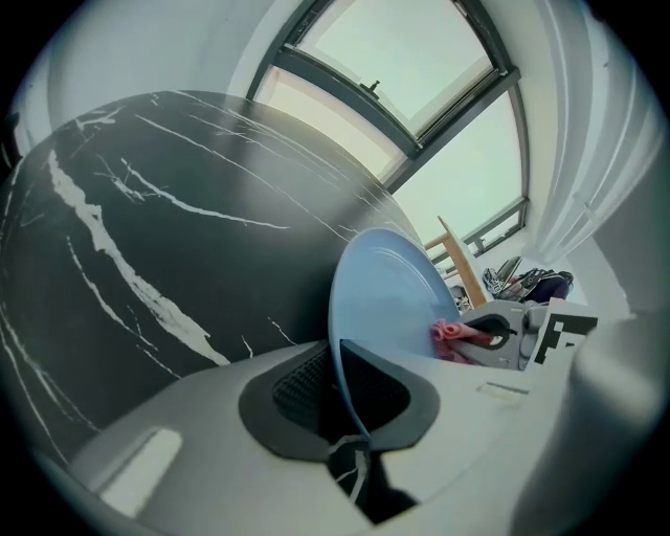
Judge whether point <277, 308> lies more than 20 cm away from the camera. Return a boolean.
False
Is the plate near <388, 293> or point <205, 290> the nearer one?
point <205, 290>
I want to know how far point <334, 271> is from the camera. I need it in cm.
15.6
